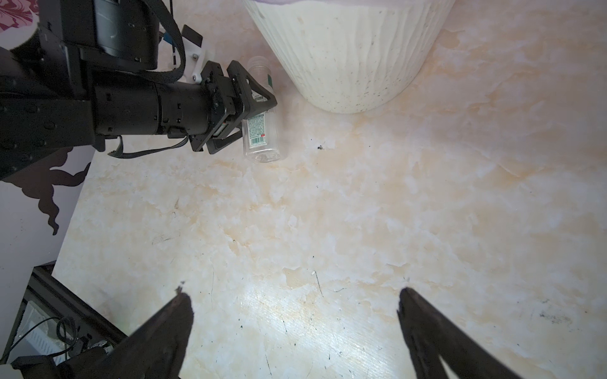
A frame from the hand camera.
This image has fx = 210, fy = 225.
| L/R of the bin @ (345, 49) w.r.t. gripper | right |
| the bin @ (345, 49) distance along gripper axis (inches) | 6.4 |
